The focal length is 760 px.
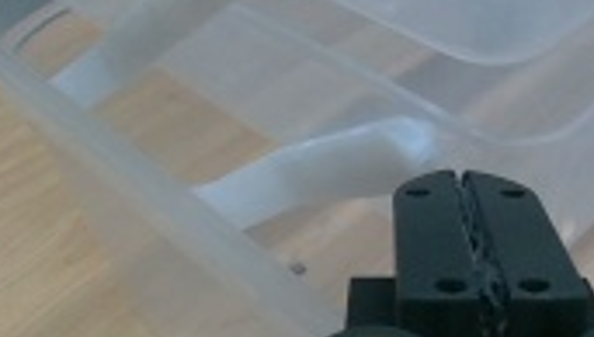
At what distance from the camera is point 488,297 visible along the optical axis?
0.087m

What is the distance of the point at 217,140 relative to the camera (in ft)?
1.035

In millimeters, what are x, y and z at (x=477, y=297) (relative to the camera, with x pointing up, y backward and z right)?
(-15, -84, 21)

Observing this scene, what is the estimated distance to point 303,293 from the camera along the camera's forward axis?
12.2 centimetres

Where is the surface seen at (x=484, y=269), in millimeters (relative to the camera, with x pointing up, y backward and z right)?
(-13, -92, 24)

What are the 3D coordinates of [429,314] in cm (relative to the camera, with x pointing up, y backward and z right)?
(-1.7, -8.3, 1.5)

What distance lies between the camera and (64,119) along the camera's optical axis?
0.182 meters

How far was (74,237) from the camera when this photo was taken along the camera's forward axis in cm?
29.6

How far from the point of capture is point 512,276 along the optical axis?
8.7cm

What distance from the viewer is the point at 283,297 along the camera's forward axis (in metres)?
0.124

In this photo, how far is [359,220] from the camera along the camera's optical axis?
0.276 metres

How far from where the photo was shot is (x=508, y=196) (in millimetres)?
117
